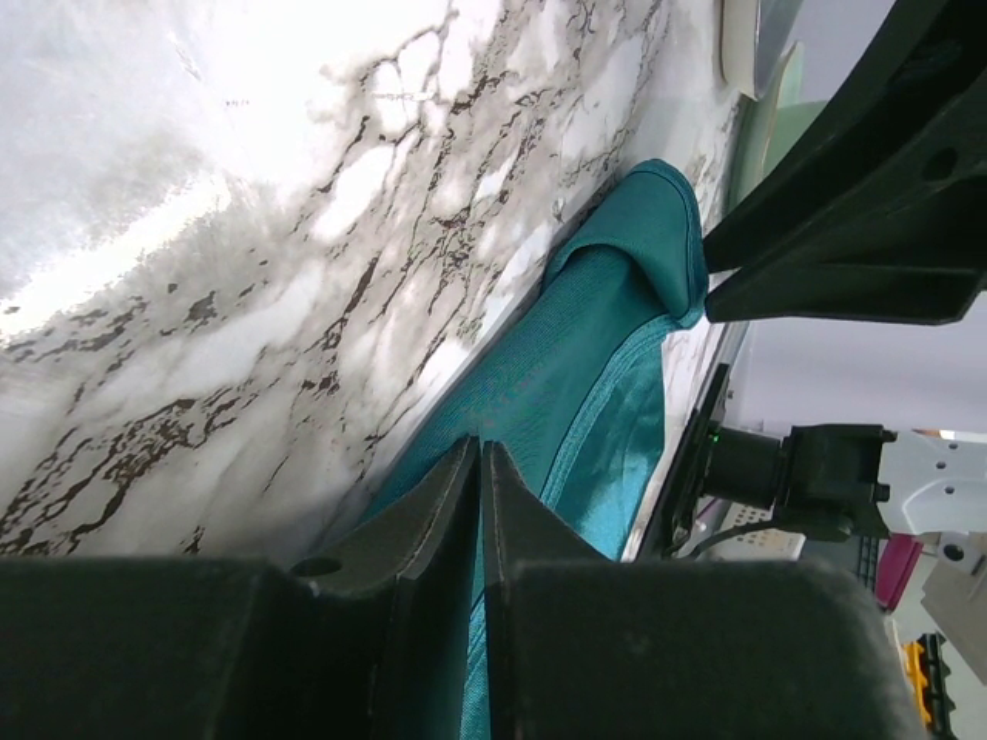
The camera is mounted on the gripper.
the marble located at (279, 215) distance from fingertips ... 0.078 m
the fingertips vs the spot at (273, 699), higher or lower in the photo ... higher
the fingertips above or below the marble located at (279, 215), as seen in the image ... below
